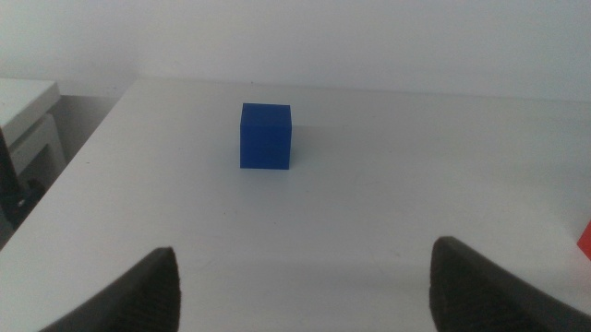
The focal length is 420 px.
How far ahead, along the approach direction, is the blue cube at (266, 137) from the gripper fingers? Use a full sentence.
The approach-axis offset between the TCP and the blue cube at (266, 137) is 29.6 cm.
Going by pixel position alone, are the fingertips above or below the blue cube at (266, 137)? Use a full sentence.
The fingertips appear below the blue cube at (266, 137) in the image.
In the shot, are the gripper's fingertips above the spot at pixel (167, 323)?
Yes.
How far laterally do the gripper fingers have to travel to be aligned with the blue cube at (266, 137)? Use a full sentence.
With respect to the gripper tips, the lateral displacement of the blue cube at (266, 137) is 3.2 cm left.
